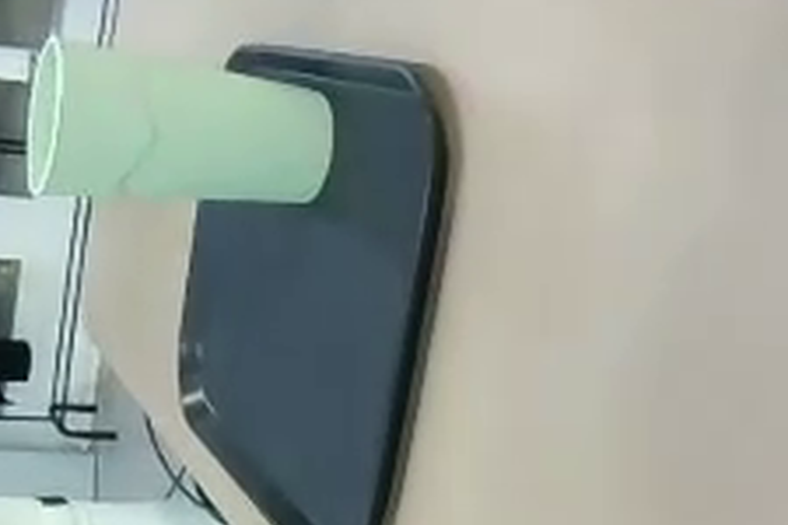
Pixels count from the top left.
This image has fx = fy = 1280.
Taking its longest dimension, the mint cup at <127, 124> measures about 17 cm.
Side to side, the width of the mint cup at <127, 124> is about 7 cm.
By my estimate, the mint cup at <127, 124> is 64 cm from the camera.
